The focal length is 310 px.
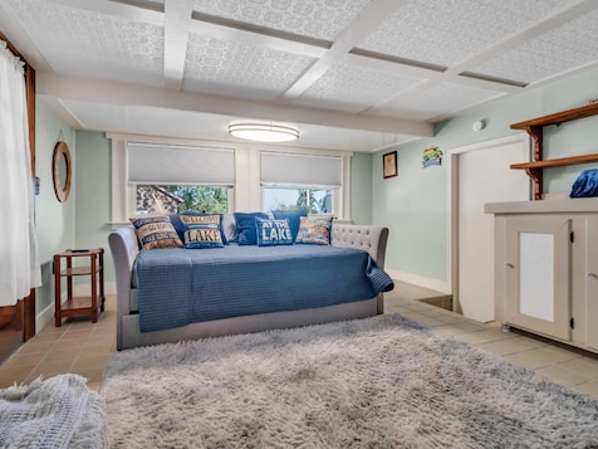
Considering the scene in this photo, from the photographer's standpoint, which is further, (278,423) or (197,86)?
(197,86)

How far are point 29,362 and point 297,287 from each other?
194 centimetres

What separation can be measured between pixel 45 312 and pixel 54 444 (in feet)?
8.42

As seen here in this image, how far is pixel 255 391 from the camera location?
65.8 inches

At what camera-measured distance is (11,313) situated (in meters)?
2.16

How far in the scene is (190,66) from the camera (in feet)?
8.34

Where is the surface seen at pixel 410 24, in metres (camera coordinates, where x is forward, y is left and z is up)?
(2.02, -0.73, 1.32)

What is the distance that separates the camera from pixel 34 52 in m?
2.26

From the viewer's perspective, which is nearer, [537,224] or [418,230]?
[537,224]

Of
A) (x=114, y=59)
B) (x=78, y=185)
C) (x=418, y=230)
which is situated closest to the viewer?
(x=114, y=59)

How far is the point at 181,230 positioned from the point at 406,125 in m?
3.18

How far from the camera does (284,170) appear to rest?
16.2 ft

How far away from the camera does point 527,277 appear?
256 cm

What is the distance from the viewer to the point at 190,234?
3.22m

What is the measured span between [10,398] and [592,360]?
3247 millimetres

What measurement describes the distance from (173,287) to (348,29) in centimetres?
218

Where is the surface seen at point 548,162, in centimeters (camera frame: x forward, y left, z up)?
(280, -220, 55)

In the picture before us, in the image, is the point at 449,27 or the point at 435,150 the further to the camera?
the point at 435,150

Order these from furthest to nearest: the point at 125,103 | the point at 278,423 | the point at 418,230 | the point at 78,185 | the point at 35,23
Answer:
the point at 418,230, the point at 78,185, the point at 125,103, the point at 35,23, the point at 278,423

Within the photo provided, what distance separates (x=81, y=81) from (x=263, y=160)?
2554 mm

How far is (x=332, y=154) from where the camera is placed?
5223mm

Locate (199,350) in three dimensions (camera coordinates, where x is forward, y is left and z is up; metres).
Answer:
(2.18, 0.72, -0.89)

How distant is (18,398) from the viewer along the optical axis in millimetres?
1088
